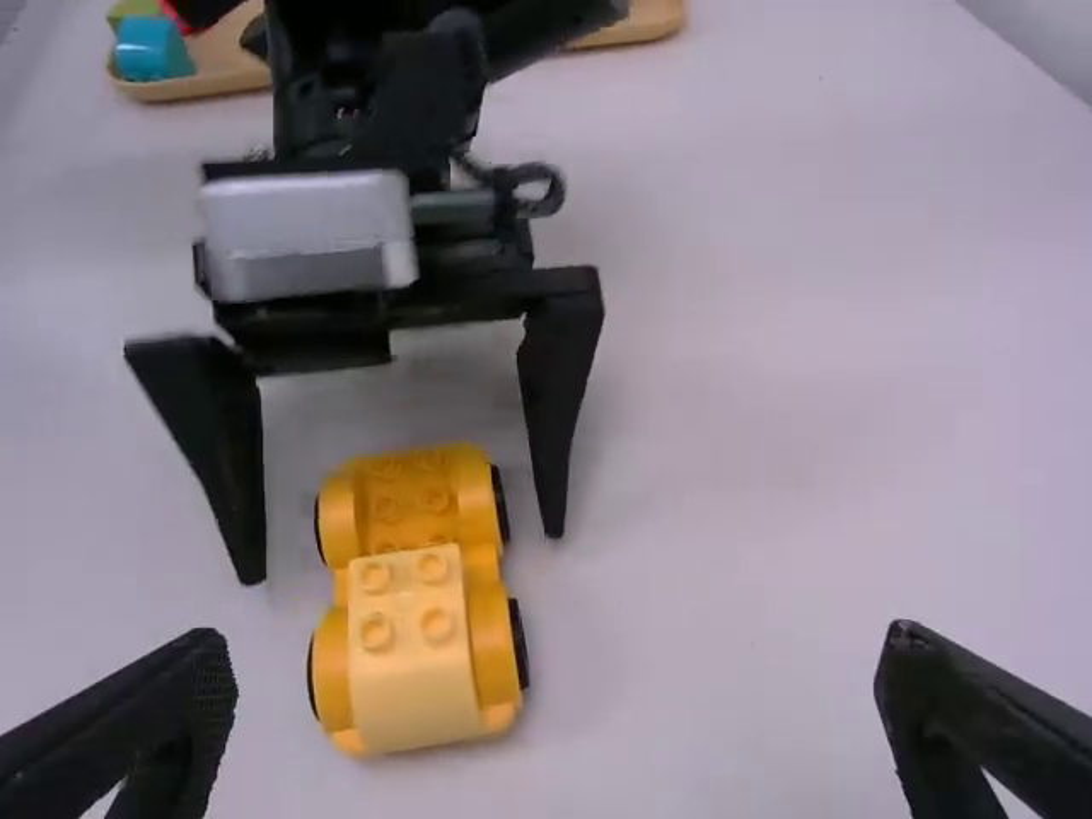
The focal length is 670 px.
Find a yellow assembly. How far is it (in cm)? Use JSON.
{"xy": [418, 656], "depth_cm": 17.2}
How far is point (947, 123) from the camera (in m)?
0.379
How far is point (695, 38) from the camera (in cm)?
44.3
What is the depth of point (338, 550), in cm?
20.4
